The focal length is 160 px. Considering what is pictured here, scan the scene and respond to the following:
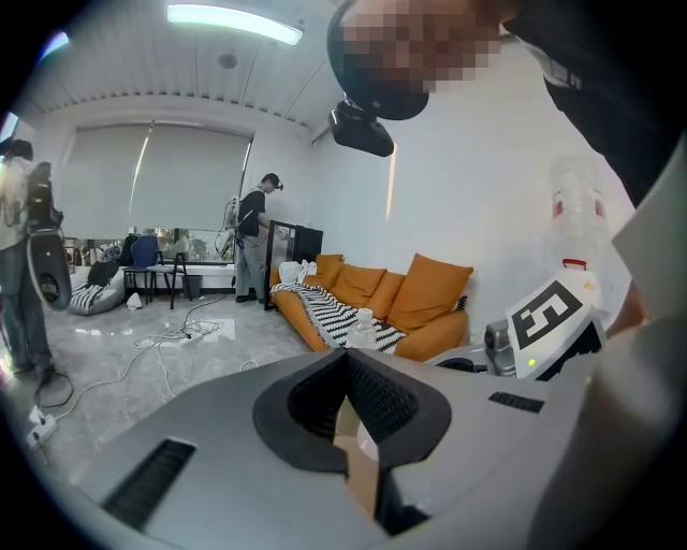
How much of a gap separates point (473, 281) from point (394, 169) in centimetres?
117.4

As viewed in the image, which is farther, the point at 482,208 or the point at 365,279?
the point at 365,279

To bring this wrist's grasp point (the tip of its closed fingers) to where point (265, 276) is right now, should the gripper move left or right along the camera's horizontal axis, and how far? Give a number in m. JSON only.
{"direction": "left", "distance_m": 0.915}

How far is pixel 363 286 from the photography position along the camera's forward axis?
49.46 inches

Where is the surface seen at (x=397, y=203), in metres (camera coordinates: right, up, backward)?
(0.473, 0.595, -1.313)

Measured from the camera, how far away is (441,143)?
954 mm

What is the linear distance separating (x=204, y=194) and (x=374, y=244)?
270.2 cm

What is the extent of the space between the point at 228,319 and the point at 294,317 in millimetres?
940

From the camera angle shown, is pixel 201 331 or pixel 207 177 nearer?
pixel 201 331

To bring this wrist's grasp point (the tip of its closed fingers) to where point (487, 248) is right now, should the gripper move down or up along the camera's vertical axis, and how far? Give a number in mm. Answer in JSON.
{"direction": "up", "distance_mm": 192}

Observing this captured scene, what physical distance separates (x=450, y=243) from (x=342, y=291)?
903 millimetres

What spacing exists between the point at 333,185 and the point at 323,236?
0.746 m

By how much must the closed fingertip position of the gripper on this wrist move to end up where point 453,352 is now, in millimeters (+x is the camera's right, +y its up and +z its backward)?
(123, -43, -49)

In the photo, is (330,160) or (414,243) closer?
(414,243)

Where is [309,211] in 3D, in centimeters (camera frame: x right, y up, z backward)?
(-58.4, 104.6, -266.6)

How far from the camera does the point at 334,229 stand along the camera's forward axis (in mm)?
2058

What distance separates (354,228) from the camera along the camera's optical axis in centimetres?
175.0

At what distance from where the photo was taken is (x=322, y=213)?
2.313 meters

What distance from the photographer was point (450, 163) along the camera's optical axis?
0.931m

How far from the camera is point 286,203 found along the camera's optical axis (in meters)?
2.593

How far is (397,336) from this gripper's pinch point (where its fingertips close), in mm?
840

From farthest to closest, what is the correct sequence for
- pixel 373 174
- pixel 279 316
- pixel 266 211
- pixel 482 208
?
pixel 266 211 > pixel 279 316 > pixel 373 174 > pixel 482 208

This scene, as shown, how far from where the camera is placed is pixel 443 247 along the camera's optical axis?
1.009m

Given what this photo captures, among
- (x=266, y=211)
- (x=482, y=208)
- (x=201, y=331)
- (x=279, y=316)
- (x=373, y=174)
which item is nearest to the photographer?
(x=482, y=208)

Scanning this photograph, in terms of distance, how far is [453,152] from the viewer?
0.895m

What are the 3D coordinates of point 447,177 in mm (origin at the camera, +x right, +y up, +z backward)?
(754, 684, -963)

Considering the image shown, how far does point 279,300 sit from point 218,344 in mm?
676
